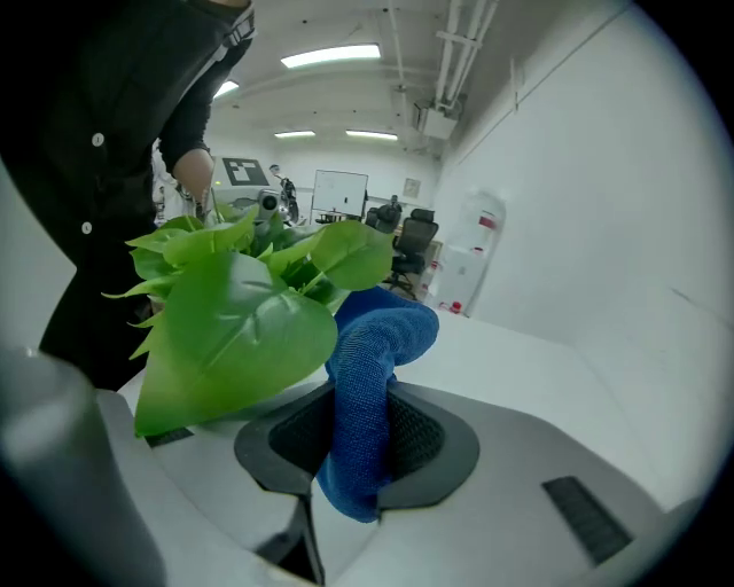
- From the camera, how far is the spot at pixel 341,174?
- ~3.522 metres
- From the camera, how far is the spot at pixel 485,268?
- ~1.141 metres
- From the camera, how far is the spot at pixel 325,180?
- ~3.633 metres
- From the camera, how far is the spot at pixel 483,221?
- ~1.063 metres
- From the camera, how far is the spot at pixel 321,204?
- ~3.888 metres
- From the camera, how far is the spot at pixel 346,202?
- ~3.774 metres
